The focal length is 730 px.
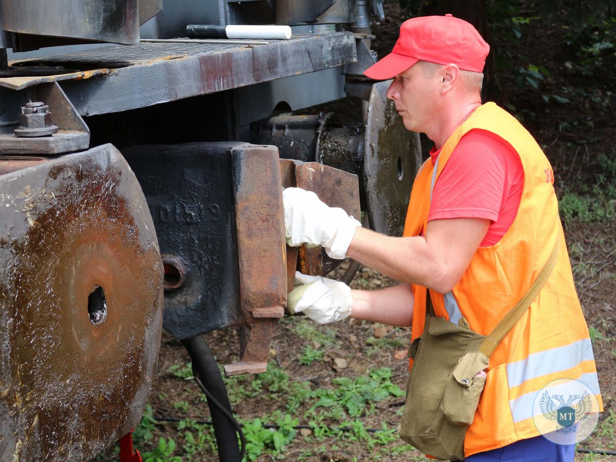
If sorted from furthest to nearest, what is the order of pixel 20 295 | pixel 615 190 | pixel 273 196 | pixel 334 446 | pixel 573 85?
1. pixel 573 85
2. pixel 615 190
3. pixel 334 446
4. pixel 273 196
5. pixel 20 295

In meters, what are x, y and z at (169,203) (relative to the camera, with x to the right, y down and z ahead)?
(-0.36, -0.07, 1.93)

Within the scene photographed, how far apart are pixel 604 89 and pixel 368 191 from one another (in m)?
5.41

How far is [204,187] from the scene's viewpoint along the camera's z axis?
1.89 meters

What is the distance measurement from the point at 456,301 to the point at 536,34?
21.5 feet

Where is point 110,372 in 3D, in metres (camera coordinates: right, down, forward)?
(-0.40, 0.29, 1.49)

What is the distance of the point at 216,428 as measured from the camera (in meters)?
3.07

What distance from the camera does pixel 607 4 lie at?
14.0 ft

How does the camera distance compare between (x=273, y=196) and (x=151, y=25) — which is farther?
(x=151, y=25)

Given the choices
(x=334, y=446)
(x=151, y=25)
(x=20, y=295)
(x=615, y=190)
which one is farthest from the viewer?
(x=615, y=190)

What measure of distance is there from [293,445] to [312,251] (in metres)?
1.87

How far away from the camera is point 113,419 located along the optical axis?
1.53 metres

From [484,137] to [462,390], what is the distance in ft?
2.19

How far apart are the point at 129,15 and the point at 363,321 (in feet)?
11.7

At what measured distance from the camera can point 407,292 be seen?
7.86 ft

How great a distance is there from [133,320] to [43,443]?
1.03 feet

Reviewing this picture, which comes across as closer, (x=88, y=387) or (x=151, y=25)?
(x=88, y=387)

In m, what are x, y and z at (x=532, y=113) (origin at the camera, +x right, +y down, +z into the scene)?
(2.09, -1.10, 6.82)

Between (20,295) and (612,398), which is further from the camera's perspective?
(612,398)

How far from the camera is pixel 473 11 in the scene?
5.26m

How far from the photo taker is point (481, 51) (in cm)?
202

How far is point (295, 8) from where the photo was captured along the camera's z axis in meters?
2.72

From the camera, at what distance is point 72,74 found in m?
1.47
